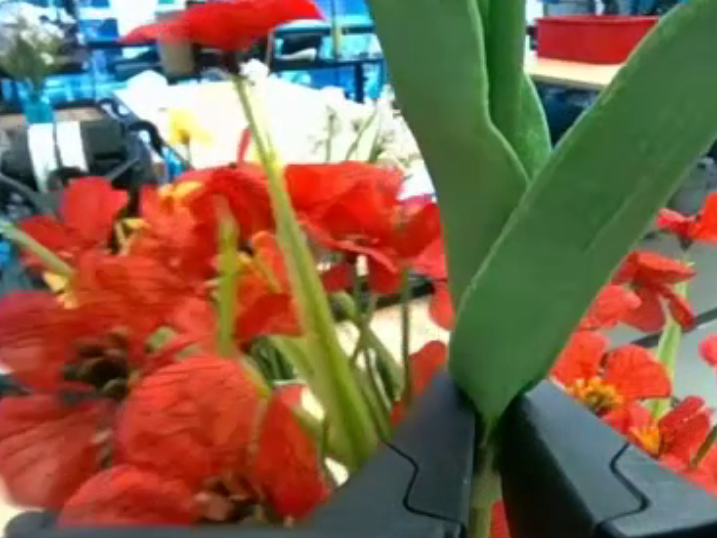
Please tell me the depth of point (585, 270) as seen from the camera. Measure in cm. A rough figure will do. Roughly 9 centimetres.
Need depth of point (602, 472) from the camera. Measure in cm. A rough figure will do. It's roughly 6 centimetres from the lens.
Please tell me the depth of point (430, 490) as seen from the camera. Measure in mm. About 63 millimetres.
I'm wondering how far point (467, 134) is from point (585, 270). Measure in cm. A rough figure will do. I get 3 centimetres.
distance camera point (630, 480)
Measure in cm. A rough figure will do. The depth is 6 centimetres.
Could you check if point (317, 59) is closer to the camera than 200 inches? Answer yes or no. yes
